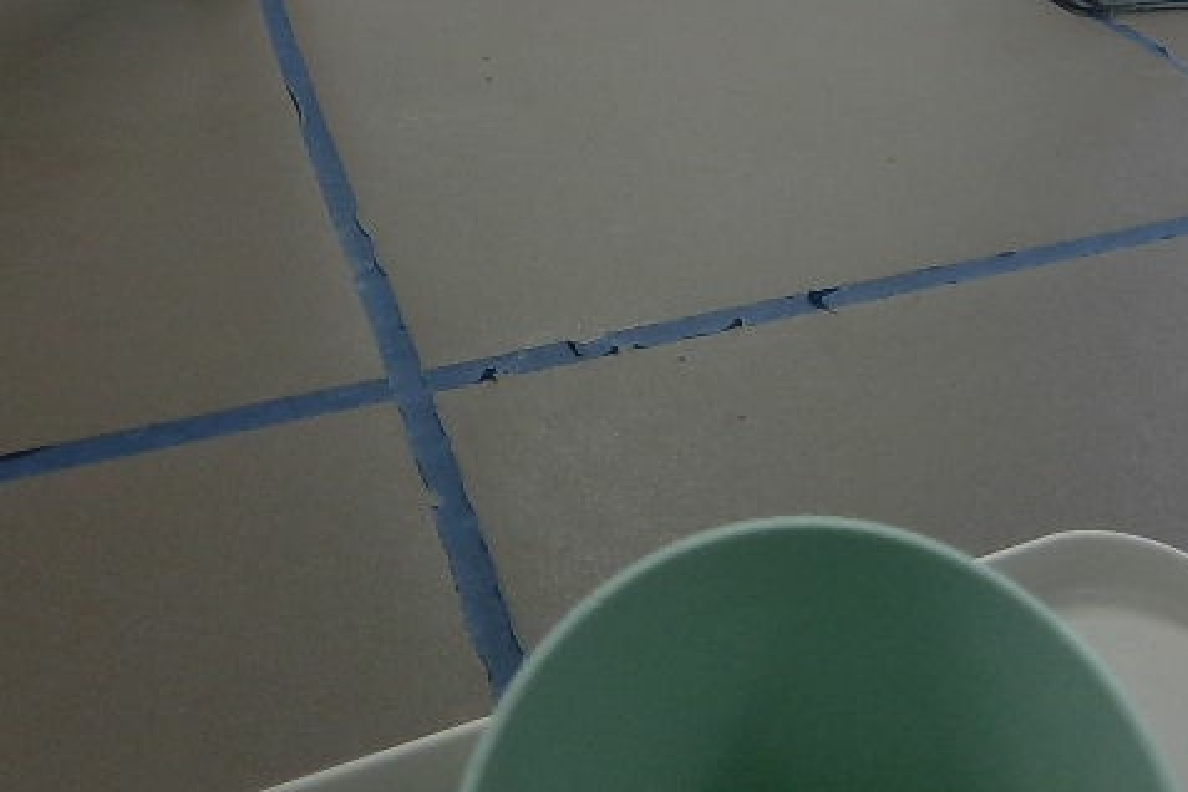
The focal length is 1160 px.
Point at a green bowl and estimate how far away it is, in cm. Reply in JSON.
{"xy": [780, 721], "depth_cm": 19.2}
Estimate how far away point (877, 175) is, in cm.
44.2
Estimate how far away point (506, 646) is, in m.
0.249
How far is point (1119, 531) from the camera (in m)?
0.293
